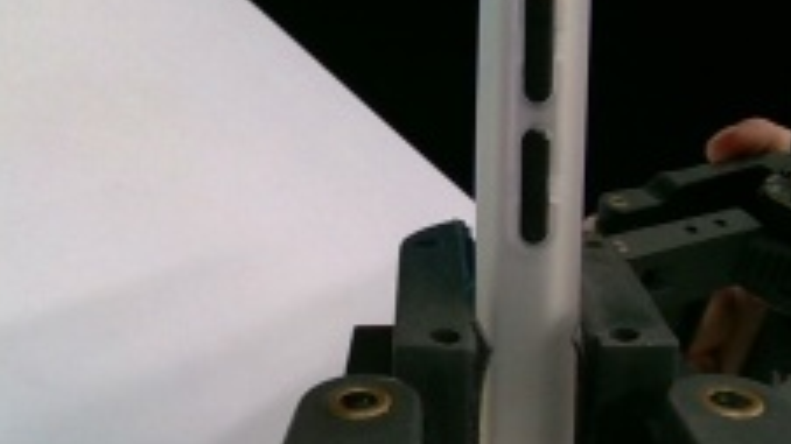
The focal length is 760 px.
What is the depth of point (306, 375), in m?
0.327
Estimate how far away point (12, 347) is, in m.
0.248
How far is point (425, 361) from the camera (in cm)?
8.3
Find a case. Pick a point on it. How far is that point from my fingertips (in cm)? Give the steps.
Where the fingertips would meet: at (518, 340), depth ≈ 11.4 cm
Case: at (530, 274), depth ≈ 8.5 cm
Ahead = object depth − fingertip depth = 8.5 − 11.4 = -2.9 cm
Right of the fingertips ≈ -0.1 cm
Down from the fingertips ≈ -0.9 cm
Distance = √(ahead² + right² + down²) = √((-2.9)² + (-0.1)² + (-0.9)²) = 3.0 cm
